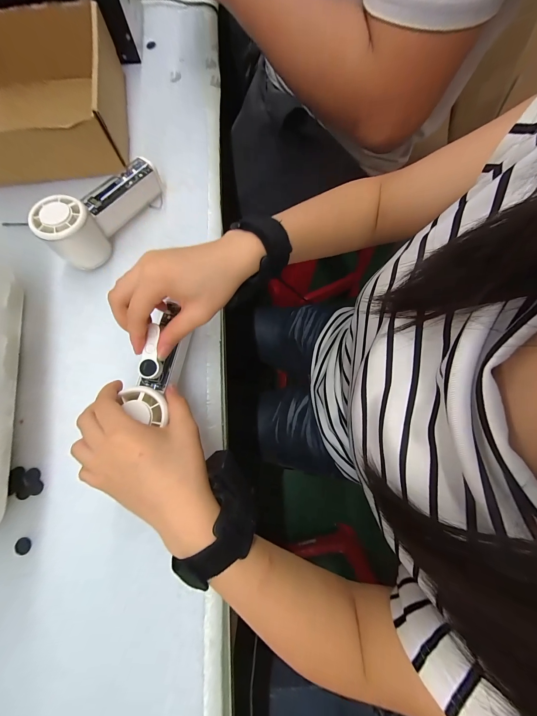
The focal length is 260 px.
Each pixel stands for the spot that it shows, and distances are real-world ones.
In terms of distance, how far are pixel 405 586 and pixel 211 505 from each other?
0.16 meters

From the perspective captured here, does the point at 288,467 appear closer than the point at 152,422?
No

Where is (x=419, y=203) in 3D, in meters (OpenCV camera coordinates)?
(0.134, -0.137, 0.227)

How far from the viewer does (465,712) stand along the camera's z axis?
0.14 metres

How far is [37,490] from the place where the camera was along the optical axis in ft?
0.85

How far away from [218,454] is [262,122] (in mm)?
508

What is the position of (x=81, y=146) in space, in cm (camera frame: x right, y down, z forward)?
(-22.7, -25.7, 31.2)

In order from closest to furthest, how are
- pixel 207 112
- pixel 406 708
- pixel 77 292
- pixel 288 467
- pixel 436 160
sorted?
pixel 406 708
pixel 436 160
pixel 77 292
pixel 207 112
pixel 288 467

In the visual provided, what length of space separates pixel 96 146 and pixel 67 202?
3.98 inches

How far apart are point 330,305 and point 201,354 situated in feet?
2.43

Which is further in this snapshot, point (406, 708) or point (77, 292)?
point (77, 292)

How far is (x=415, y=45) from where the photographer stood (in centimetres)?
22.9

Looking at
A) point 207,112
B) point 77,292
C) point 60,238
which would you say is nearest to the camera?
point 60,238

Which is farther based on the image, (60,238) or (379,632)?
(60,238)

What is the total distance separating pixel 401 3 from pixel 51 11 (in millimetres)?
421

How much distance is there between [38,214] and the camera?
267 millimetres

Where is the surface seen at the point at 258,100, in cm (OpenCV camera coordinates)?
(-1.7, -46.0, 45.9)

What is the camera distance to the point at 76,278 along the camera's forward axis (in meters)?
0.31

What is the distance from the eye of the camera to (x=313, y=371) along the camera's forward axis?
0.45m

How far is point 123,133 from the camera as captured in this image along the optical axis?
35.1cm

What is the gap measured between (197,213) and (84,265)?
15.2 centimetres

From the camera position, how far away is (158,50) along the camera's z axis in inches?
15.79

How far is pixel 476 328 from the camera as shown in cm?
13.7
